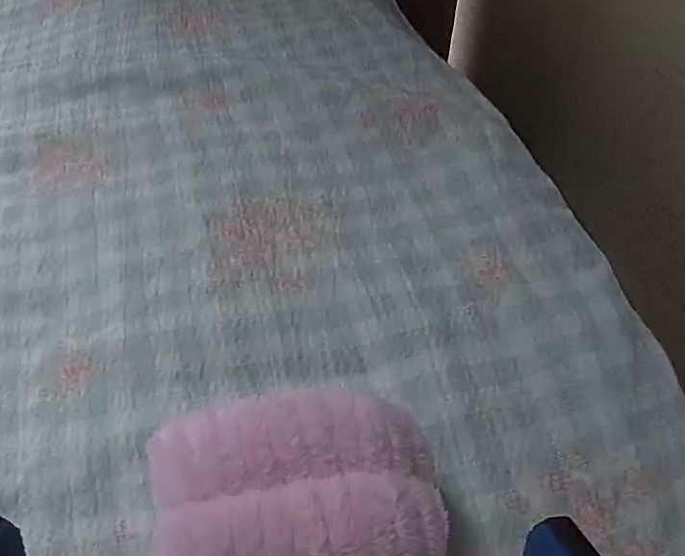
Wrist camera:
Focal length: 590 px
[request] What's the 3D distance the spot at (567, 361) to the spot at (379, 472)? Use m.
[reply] Looks like 0.101 metres.
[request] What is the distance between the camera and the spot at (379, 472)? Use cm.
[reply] The camera is 14.1 centimetres from the spot at (379, 472).
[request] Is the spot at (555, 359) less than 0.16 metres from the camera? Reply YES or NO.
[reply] NO.
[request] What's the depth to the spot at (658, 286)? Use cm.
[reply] The camera is 40.9 centimetres from the spot at (658, 286).
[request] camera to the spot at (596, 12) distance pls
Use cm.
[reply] 41.1 centimetres or so.
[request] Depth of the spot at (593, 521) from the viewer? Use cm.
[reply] It's about 17.3 centimetres away.
